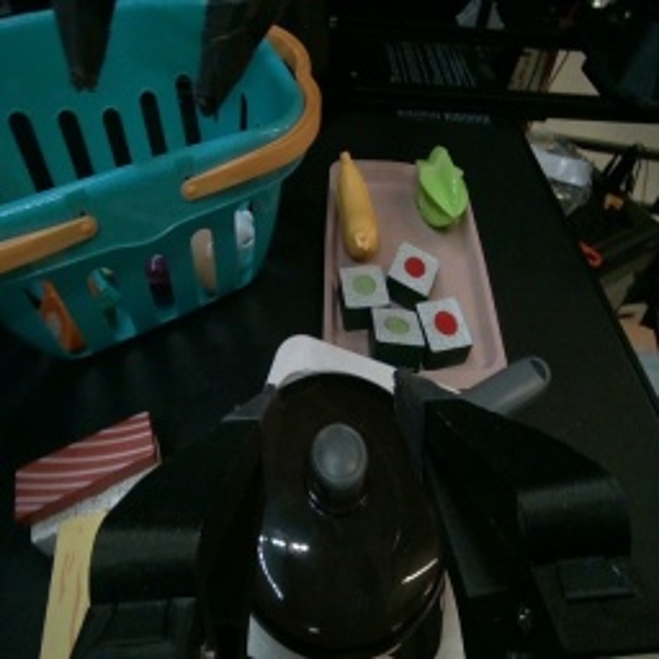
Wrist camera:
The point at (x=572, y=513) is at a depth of 72 mm.
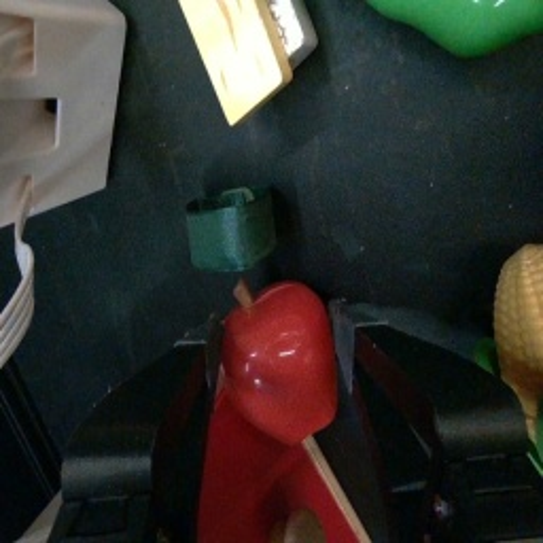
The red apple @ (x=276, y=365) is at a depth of 129 mm.
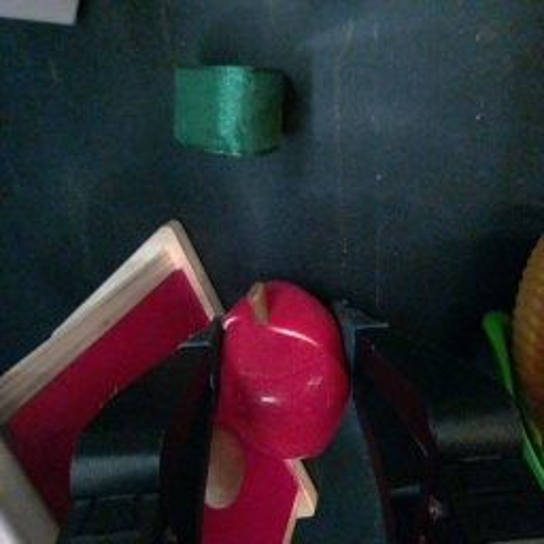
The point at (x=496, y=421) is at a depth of 72 mm.
